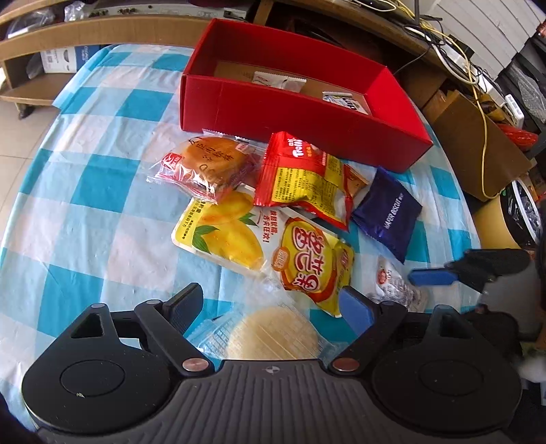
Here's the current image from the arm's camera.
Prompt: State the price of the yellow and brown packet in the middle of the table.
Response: Can't tell from the photo

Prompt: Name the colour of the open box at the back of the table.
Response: Red

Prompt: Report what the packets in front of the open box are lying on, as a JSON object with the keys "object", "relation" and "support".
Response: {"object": "packets", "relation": "on", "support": "checked tablecloth"}

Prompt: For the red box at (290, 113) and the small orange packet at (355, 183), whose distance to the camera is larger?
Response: small orange packet

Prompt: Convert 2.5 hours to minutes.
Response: 2.5 hours is 150 minutes.

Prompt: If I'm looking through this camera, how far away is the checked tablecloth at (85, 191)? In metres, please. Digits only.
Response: 0.181

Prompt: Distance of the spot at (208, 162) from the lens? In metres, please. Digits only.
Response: 0.188

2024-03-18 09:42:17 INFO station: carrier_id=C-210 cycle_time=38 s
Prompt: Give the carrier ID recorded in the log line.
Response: The carrier ID in the log line is C-210.

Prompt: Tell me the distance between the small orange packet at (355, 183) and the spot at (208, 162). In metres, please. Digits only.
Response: 0.156

